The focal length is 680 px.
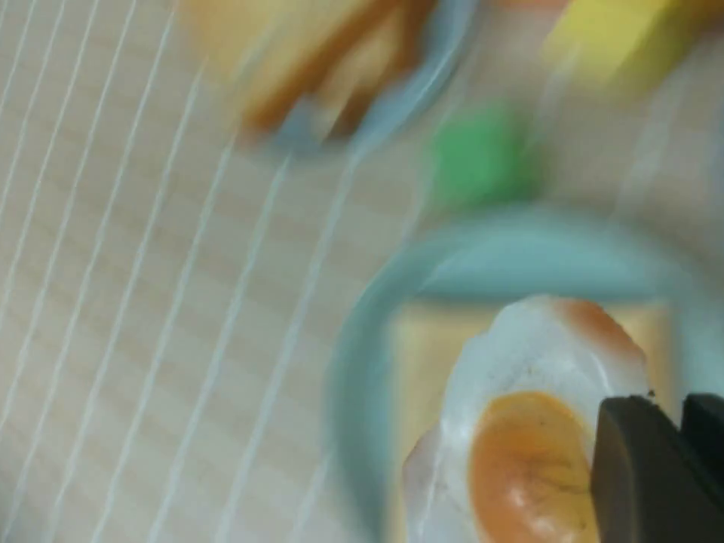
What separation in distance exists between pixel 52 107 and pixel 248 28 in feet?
1.133

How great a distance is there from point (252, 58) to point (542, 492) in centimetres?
28.9

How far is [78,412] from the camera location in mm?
514

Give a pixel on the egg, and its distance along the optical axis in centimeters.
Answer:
(521, 438), 13.3 centimeters

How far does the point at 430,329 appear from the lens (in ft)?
0.996

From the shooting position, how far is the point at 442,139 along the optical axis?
12.17 inches

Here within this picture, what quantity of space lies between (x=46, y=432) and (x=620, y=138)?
1.526 feet

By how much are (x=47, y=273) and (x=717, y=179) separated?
0.509 m

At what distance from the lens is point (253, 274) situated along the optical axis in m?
0.437

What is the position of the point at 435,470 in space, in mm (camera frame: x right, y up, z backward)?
(17, -46, -155)

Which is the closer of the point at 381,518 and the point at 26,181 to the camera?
the point at 381,518

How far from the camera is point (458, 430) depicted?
0.488 ft

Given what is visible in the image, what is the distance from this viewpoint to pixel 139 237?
0.515m

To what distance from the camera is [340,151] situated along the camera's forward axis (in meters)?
0.405

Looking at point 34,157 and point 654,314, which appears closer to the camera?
point 654,314

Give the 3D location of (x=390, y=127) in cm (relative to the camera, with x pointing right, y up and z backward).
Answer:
(1.5, 7.5, -35.7)

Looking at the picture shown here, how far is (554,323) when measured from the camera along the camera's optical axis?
131mm

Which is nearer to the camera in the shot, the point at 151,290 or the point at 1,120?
the point at 151,290
